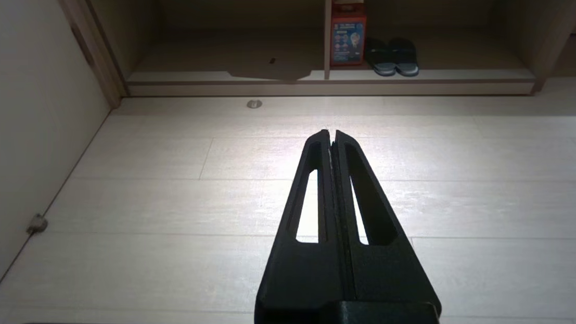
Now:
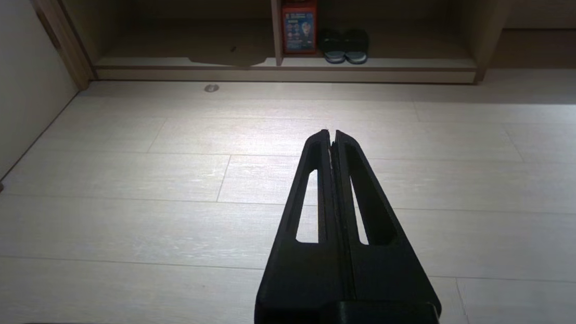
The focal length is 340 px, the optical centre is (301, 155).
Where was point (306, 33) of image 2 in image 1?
[355, 44]
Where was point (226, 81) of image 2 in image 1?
[269, 96]
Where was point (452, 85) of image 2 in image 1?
[508, 96]
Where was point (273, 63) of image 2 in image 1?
[321, 76]
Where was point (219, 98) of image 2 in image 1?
[265, 115]
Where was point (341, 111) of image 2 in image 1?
[399, 127]
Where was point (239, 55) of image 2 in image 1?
[281, 68]
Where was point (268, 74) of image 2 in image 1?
[315, 88]
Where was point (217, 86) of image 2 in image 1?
[260, 101]
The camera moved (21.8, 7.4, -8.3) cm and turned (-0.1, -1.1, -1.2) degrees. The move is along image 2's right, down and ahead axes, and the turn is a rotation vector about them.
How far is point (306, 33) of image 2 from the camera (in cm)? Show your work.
In image 1: (355, 44)
Lens distortion: small
With the camera's turn undone = (355, 44) rotated by (0.1, 1.1, 1.2) degrees = (364, 44)
Shift in x = 364 − 306 = 58 px
Pixels from centre = 364 − 301 = 63 px
Depth = (focal length × move right − pixels from centre × move ahead) / shift = (340 × 21.8 − 63 × (-8.3)) / 58 = (7412 − (-522.9)) / 58 = 7934.9 / 58 = 136.8 cm
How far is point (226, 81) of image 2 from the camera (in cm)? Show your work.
In image 1: (269, 96)
Lens distortion: small
With the camera's turn undone = (269, 96) rotated by (0.1, 1.1, 1.2) degrees = (277, 95)
Shift in x = 277 − 226 = 51 px
Pixels from centre = 277 − 301 = -24 px
Depth = (focal length × move right − pixels from centre × move ahead) / shift = (340 × 21.8 − (-24) × (-8.3)) / 51 = (7412 − 199.2) / 51 = 7212.8 / 51 = 141.4 cm
